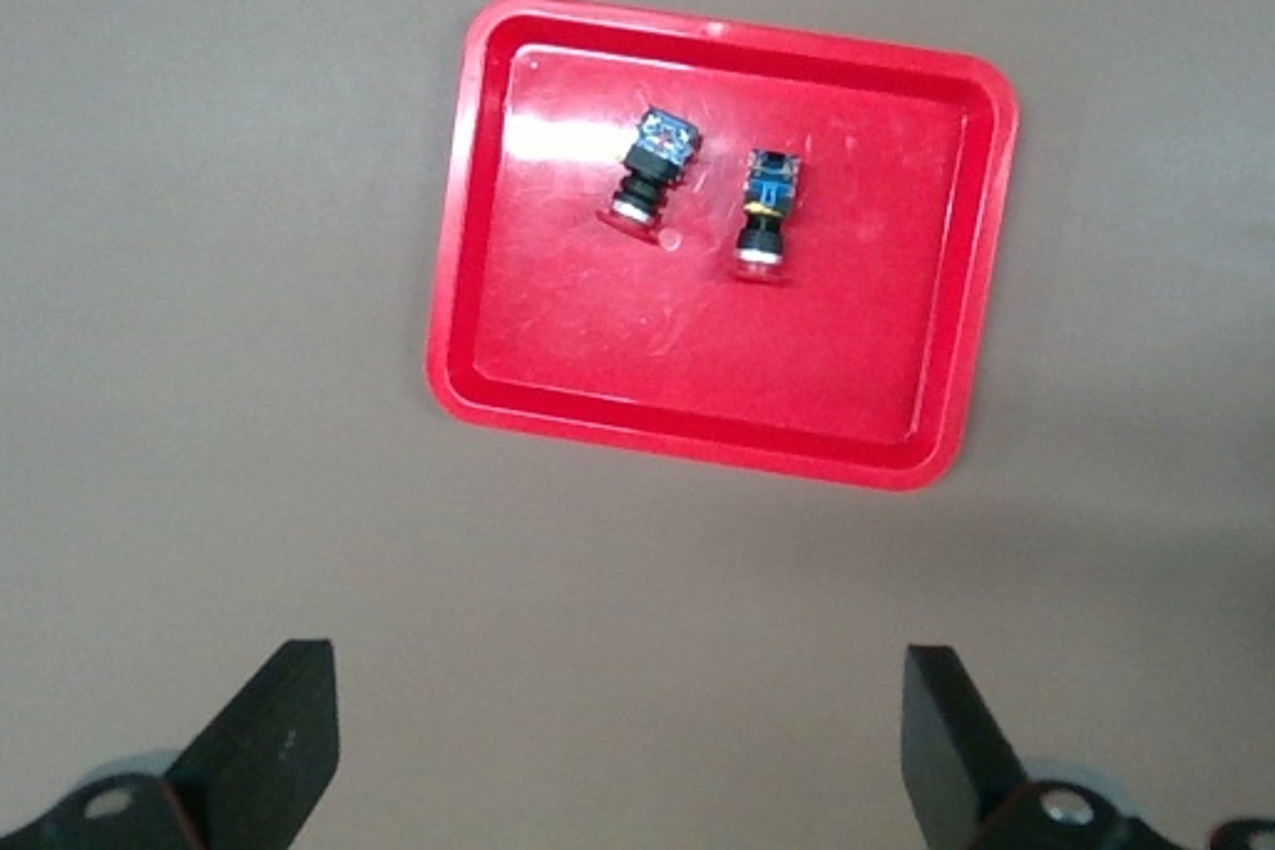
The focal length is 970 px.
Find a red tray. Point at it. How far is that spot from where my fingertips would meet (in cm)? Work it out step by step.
Where the fingertips would meet: at (620, 703), depth: about 16.4 cm
Red tray: at (577, 329), depth: about 62.0 cm
Ahead = object depth - fingertip depth = 62.0 - 16.4 = 45.6 cm
Right of the fingertips: about -5.6 cm
Down from the fingertips: about -6.8 cm
Total distance = sqrt(ahead^2 + right^2 + down^2) = sqrt(45.6^2 + (-5.6)^2 + (-6.8)^2) = 46.4 cm
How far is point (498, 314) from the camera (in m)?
0.62
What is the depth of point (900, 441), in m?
0.61
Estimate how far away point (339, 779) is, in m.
0.66
